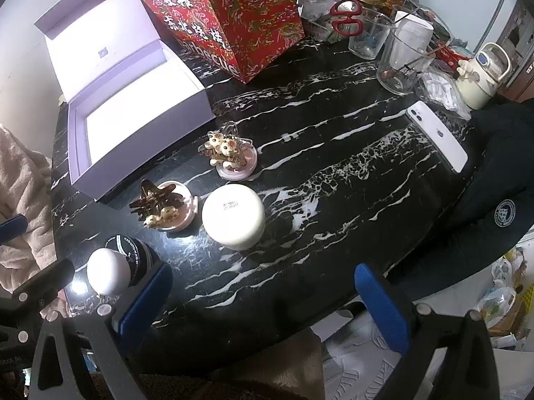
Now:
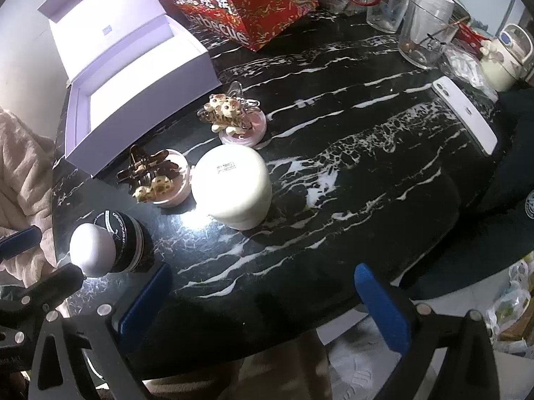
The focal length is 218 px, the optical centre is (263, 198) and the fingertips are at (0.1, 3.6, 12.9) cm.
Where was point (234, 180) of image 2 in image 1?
[237, 215]
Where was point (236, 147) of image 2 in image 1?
[238, 187]
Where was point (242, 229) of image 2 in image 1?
[239, 249]
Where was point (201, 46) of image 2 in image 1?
[195, 77]
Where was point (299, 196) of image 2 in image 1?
[286, 221]
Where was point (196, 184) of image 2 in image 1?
[206, 218]
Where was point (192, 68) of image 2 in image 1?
[190, 105]
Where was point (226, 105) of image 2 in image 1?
[224, 145]
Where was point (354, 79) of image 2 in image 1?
[334, 112]
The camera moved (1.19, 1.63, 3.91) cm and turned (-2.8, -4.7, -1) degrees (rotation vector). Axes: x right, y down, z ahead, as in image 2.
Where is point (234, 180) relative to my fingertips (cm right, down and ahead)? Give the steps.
In image 1: (237, 215)
Lens distortion: small
Corrected for the turn = (237, 215) rotated by (2.8, 4.7, 1) degrees = (255, 204)
Shift in y = 204 − 180 = 24 px
Pixels from centre = 204 − 198 = 6 px
Depth = (focal length × move down − pixels from centre × move ahead) ÷ shift = (218 × 1.63 − 6 × 3.91) ÷ 24 = (355.34 − 23.46) ÷ 24 = 331.88 ÷ 24 = 13.8 cm
Right of the camera = (x − centre x) × depth ÷ focal length = (234 − 263) × 13.8 ÷ 218 = -1.8 cm
Down from the camera = (y − centre y) × depth ÷ focal length = (180 − 198) × 13.8 ÷ 218 = -1.1 cm
From the fingertips = (right, down, depth) − fingertips = (-1.8, -1.1, 13.8) − (0.1, 3.6, 12.9) = (-1.9, -4.7, 0.9) cm
Would closing now pinch that exact spot? no
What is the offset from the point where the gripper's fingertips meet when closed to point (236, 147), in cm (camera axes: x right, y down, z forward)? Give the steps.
In image 1: (238, 187)
Lens distortion: small
Corrected for the turn = (238, 187) rotated by (2.8, 4.7, 1) degrees = (256, 176)
Shift in y = 176 − 147 = 29 px
Pixels from centre = 176 − 198 = -22 px
Depth = (focal length × move down − pixels from centre × move ahead) ÷ shift = (218 × 1.63 − (-22) × 3.91) ÷ 29 = (355.34 − (-86.02)) ÷ 29 = 441.36 ÷ 29 = 15.2 cm
Right of the camera = (x − centre x) × depth ÷ focal length = (236 − 263) × 15.2 ÷ 218 = -1.9 cm
Down from the camera = (y − centre y) × depth ÷ focal length = (147 − 198) × 15.2 ÷ 218 = -3.6 cm
From the fingertips = (right, down, depth) − fingertips = (-1.9, -3.6, 15.2) − (0.1, 3.6, 12.9) = (-2.0, -7.2, 2.3) cm
Would closing now pinch that exact spot? no
